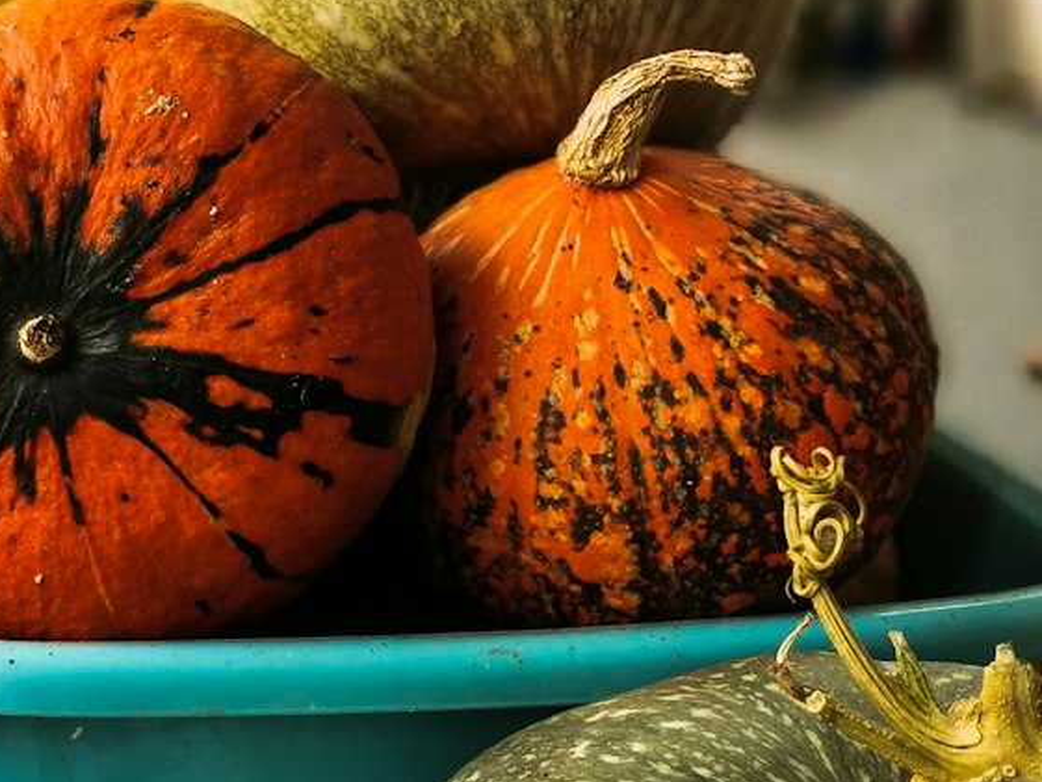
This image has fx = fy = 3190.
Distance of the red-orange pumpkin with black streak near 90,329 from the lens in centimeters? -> 83.4
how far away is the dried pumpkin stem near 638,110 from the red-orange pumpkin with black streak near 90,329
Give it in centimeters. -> 17.3
